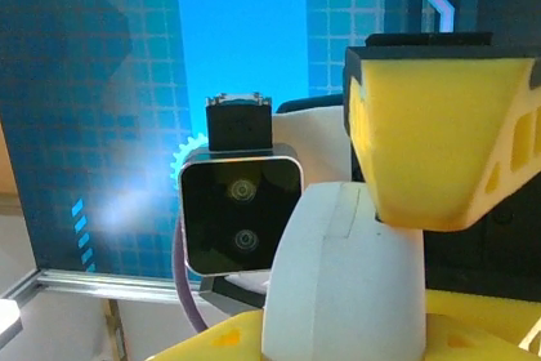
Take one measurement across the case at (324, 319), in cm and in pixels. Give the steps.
True size ≈ 2.5 cm
Endpoints: (263, 319), (425, 319)
Size in the image = 425 - 263 = 162 px
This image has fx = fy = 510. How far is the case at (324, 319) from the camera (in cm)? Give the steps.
Depth = focal length · true size / size in the image = 510 · 2.5 / 162 = 7.9 cm
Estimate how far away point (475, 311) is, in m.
0.14
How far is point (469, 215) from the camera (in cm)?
8.6
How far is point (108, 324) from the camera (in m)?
2.96
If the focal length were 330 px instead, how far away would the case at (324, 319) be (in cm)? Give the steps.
Depth = focal length · true size / size in the image = 330 · 2.5 / 162 = 5.1 cm
